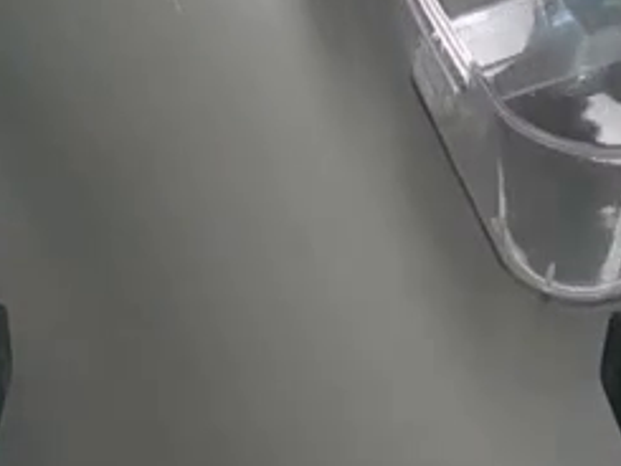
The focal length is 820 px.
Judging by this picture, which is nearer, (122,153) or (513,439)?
(513,439)

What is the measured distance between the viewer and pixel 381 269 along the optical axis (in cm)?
32.3

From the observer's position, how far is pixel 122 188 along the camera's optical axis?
0.363m

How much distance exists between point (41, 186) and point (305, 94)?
5.03 inches

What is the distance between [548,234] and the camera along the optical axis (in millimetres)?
278

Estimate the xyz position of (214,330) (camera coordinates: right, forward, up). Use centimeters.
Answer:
(-3.8, 32.1, -3.7)

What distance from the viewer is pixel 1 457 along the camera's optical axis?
307 millimetres

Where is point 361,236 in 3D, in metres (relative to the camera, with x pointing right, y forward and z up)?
(0.019, 0.332, -0.001)

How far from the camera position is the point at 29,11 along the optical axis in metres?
0.435

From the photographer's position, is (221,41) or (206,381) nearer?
(206,381)

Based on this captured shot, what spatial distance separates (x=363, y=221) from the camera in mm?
336

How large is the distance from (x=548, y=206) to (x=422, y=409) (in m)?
0.086

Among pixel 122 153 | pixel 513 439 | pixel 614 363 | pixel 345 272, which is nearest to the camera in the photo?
pixel 614 363

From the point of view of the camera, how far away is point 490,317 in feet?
1.007

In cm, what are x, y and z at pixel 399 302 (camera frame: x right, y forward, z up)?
(3.2, 31.5, -2.6)

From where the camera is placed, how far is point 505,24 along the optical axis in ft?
1.229

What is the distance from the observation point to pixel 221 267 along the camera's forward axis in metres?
0.334

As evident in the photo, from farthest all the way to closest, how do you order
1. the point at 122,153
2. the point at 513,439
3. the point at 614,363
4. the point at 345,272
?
the point at 122,153, the point at 345,272, the point at 513,439, the point at 614,363

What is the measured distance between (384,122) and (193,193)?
87 millimetres

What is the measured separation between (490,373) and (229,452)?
9.5 centimetres

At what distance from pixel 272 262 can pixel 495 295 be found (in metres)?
0.086

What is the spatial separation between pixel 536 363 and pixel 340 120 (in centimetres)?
13.3

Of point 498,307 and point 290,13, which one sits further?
point 290,13
